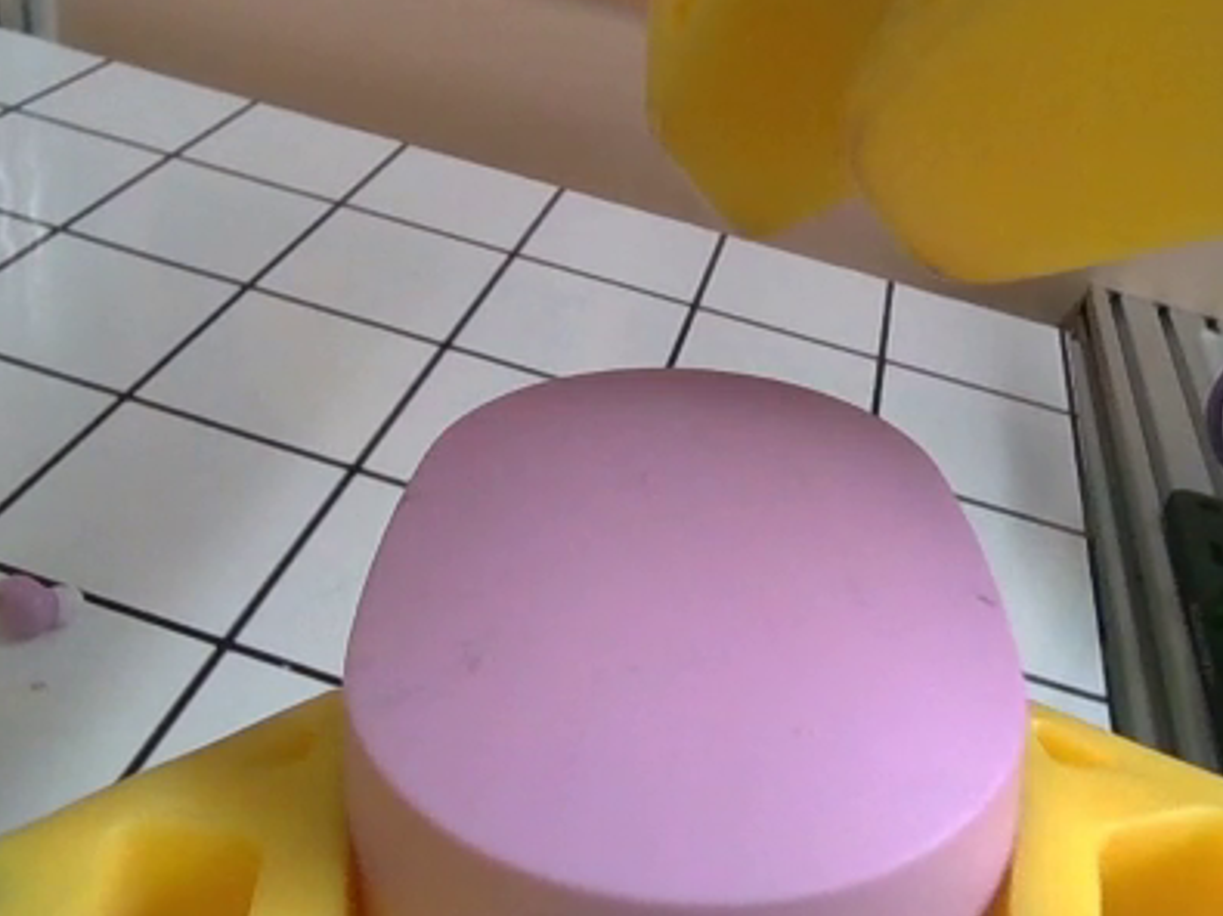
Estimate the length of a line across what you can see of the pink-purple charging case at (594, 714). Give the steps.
Physical size ≈ 3.6 cm
Endpoints: (348, 714), (1026, 714)
Size in pixels = 1026 − 348 = 678 px
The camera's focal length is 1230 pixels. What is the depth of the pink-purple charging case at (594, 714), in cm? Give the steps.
Depth = focal length × physical size ÷ size in pixels = 1230 × 3.6 ÷ 678 = 6.5 cm
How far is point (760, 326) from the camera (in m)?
0.634
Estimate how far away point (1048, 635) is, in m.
0.475
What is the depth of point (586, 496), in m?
0.079
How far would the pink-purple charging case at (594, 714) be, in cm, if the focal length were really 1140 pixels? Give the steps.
Depth = focal length × physical size ÷ size in pixels = 1140 × 3.6 ÷ 678 = 6.1 cm
